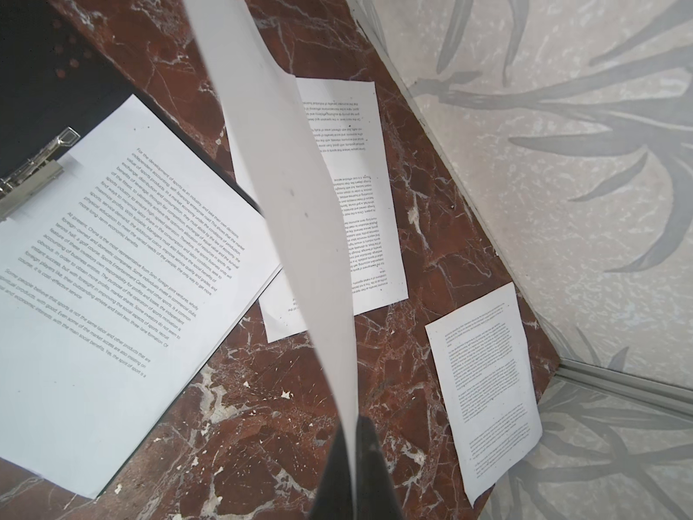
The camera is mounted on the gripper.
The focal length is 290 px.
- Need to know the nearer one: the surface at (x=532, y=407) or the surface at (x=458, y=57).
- The surface at (x=458, y=57)
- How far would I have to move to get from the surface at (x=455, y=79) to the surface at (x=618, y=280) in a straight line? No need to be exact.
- 368 mm
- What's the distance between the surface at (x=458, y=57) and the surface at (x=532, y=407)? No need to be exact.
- 574 mm
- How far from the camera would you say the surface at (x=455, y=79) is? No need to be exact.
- 411 mm
